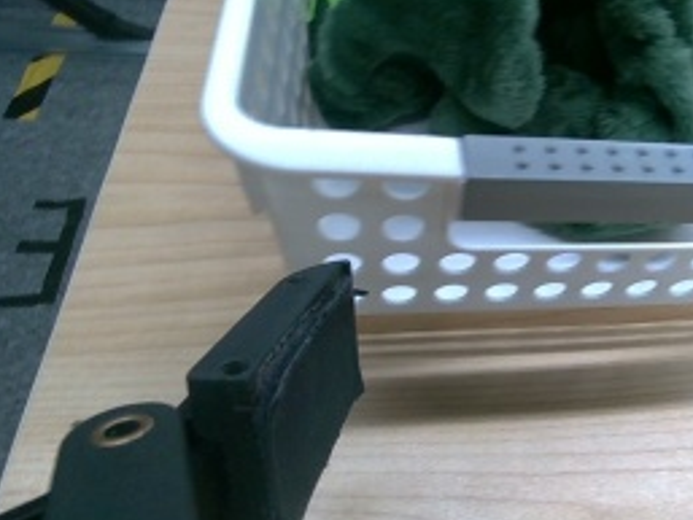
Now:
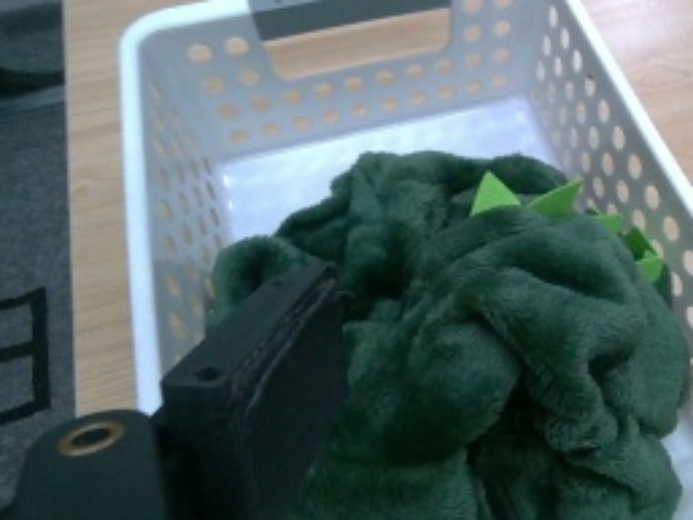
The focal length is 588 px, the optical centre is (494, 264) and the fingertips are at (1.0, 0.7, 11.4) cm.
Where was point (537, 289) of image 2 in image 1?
out of view
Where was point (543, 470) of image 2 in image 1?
[587, 115]
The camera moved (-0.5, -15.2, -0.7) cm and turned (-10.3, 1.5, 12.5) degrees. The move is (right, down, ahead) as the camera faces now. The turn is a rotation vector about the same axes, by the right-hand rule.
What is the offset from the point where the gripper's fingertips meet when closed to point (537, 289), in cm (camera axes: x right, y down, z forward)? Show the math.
In image 1: out of view, so can't triangulate
Estimated depth ≈ 14.6 cm
Right of the camera = (x − centre x) × depth ÷ focal length = (537 − 494) × 14.6 ÷ 588 = 1.1 cm
Down from the camera = (y − centre y) × depth ÷ focal length = (289 − 264) × 14.6 ÷ 588 = 0.6 cm
From the fingertips = (right, down, depth) − fingertips = (1.1, 0.6, 14.6) − (1.0, 0.7, 11.4) = (0.1, -0.1, 3.2) cm
Is that point where the fingertips would close? no
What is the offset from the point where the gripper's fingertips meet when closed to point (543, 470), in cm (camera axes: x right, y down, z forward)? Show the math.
In image 1: (587, 115)
Lens distortion: small
With the camera's turn undone = (587, 115) rotated by (10.3, -1.5, -12.5) degrees = (529, -19)
Parallax in y = -19 − 470 = -489 px
Pixels from centre = -19 − 264 = -283 px
Depth = (focal length × move down − pixels from centre × move ahead) ÷ parallax = (588 × (-15.2) − (-283) × (-0.7)) ÷ (-489) = (-8937.6 − 198.1) ÷ (-489) = -9135.7 ÷ (-489) = 18.7 cm
Right of the camera = (x − centre x) × depth ÷ focal length = (543 − 494) × 18.7 ÷ 588 = 1.6 cm
Down from the camera = (y − centre y) × depth ÷ focal length = (470 − 264) × 18.7 ÷ 588 = 6.6 cm
From the fingertips = (right, down, depth) − fingertips = (1.6, 6.6, 18.7) − (1.0, 0.7, 11.4) = (0.6, 5.9, 7.3) cm
Is that point where the fingertips would close? no
